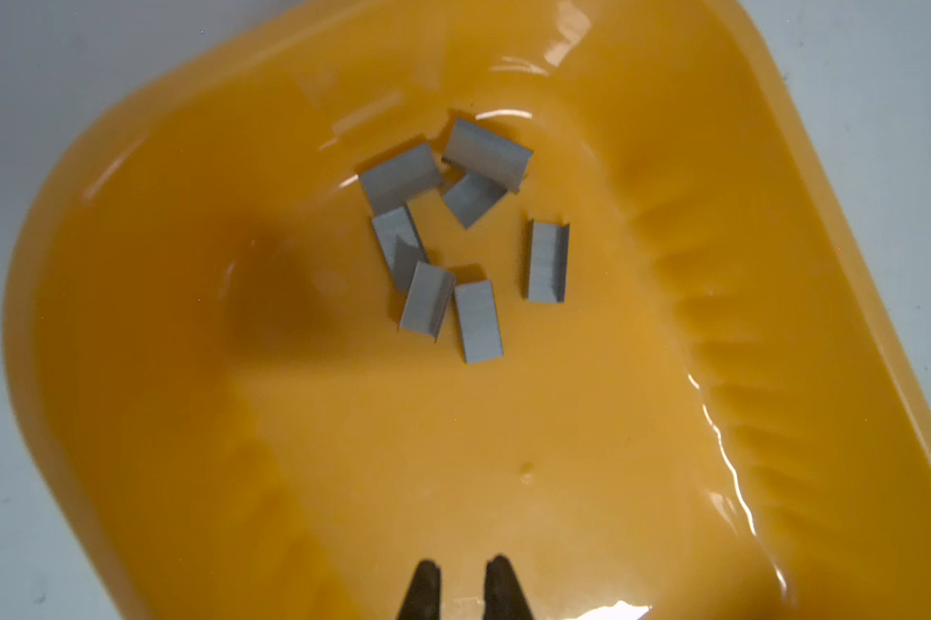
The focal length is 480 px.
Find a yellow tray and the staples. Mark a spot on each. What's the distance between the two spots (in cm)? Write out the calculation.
Yellow tray: pixel (632, 422), depth ≈ 16.8 cm
Staples: pixel (405, 244), depth ≈ 15.2 cm
Gap in the image plane ≈ 9.5 cm
Depth gap = 16.8 − 15.2 = 1.6 cm
Distance = √(gap in the image plane² + depth gap²) = √(9.5² + 1.6²) = 9.6 cm
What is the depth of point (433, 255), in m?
0.156
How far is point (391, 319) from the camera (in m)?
0.155
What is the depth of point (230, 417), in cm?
14.3
